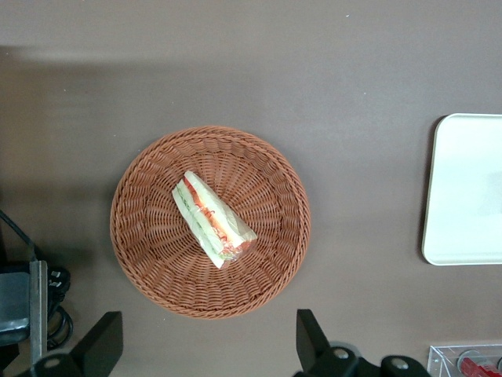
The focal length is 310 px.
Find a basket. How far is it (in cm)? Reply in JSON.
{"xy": [148, 259], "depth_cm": 48.1}
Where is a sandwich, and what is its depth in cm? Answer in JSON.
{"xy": [211, 220], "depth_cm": 40.2}
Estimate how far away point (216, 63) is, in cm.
46.2
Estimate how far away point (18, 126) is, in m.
0.45
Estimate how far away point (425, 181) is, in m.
0.52
